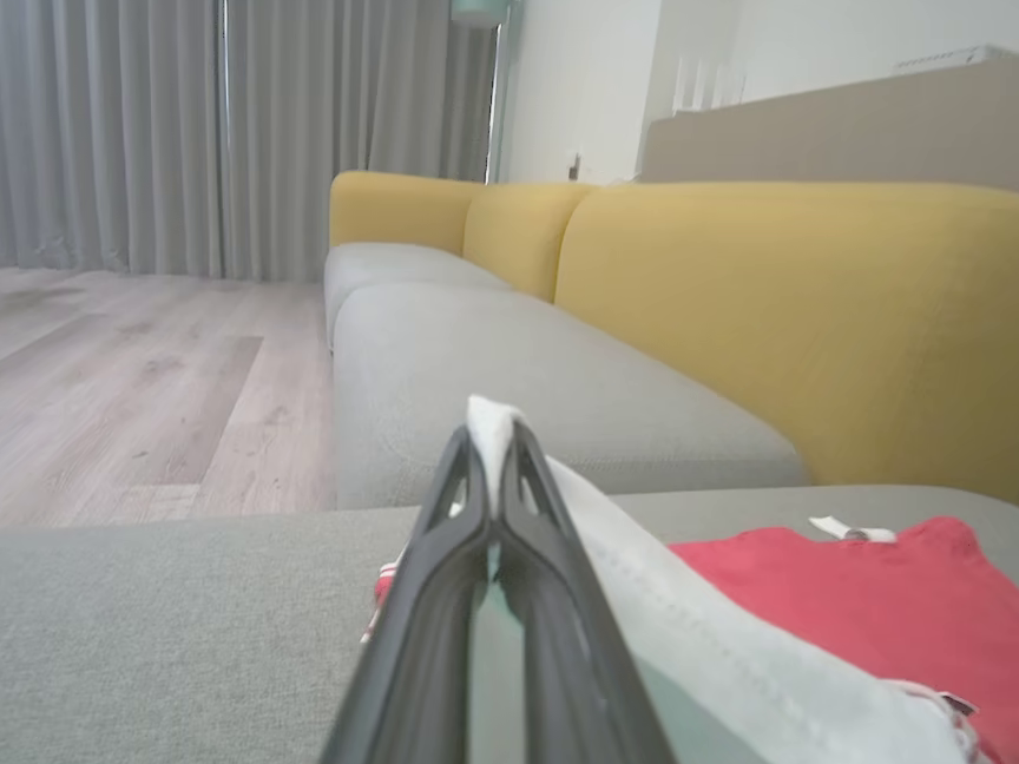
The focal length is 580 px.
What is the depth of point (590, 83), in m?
2.186
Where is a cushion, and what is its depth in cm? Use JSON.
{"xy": [435, 343], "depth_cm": 93.8}
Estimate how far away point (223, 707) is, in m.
0.238
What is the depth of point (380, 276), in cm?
163.9
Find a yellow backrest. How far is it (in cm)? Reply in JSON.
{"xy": [875, 308], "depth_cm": 69.4}
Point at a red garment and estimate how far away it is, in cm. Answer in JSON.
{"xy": [918, 583], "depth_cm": 36.2}
